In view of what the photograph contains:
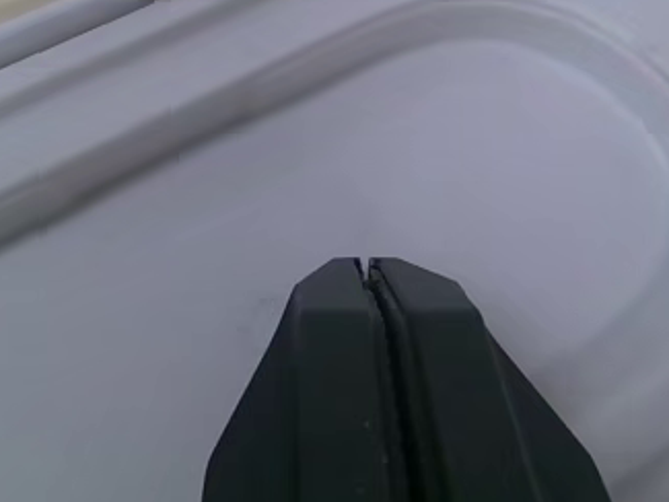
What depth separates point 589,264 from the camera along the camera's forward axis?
111 millimetres

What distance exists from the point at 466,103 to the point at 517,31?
0.02 m

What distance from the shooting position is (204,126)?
0.342 ft

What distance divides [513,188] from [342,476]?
0.06 meters

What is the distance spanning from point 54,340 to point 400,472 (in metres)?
0.05

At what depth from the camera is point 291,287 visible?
100mm

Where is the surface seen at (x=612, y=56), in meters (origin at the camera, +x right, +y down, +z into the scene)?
(0.042, -0.030, 0.125)

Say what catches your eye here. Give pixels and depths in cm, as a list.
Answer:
- thin white insert [58,254]: 9.4 cm

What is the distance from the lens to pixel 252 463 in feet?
0.21

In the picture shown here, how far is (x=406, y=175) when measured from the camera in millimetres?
110

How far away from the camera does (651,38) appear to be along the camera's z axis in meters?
0.13

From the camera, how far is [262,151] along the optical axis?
0.346ft

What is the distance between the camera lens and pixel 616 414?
0.10m

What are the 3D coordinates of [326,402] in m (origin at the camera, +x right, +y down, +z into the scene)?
(-0.001, 0.012, 0.067)

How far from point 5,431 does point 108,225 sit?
0.086 feet
